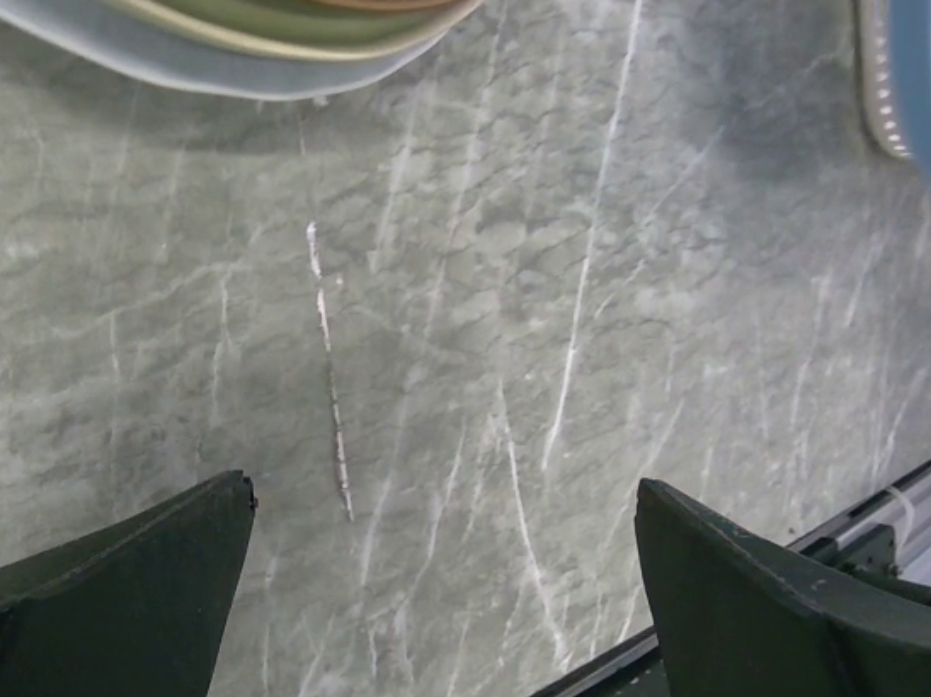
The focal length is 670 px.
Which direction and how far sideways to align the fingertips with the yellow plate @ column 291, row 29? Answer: Left by 3.6 centimeters
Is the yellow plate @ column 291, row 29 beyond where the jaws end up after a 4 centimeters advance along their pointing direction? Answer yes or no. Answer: Yes
